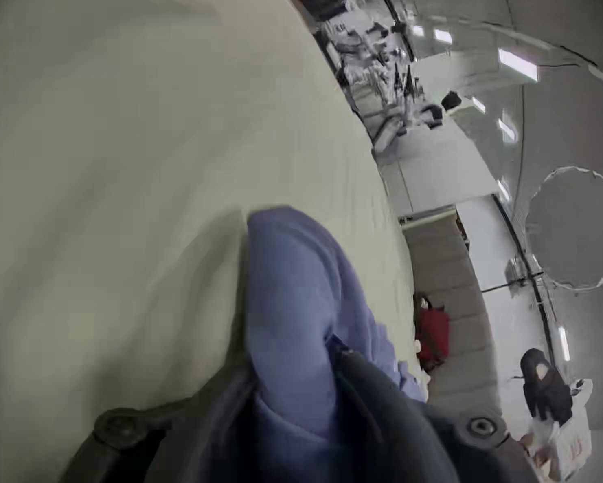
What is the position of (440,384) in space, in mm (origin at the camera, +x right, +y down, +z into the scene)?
(560, 581, 711)

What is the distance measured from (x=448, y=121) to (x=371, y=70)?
1.806 m

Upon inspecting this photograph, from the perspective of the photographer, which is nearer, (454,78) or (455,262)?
(455,262)

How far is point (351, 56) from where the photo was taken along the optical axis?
355.1 centimetres

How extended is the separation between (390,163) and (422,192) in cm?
76.7

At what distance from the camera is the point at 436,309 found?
0.890 metres

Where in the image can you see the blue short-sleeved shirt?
(293,301)

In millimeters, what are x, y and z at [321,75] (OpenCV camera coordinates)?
(53, -441, 512)

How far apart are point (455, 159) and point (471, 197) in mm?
676

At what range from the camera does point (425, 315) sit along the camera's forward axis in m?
0.846

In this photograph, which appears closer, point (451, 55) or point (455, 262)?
point (455, 262)

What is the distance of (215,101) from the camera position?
0.438 feet

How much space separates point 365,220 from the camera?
1.516 feet

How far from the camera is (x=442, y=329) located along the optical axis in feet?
2.612

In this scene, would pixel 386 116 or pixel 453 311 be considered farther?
pixel 386 116

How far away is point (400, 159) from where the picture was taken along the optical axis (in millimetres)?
3152

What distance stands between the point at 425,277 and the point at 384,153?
288.6 centimetres

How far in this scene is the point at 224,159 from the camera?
0.442 ft
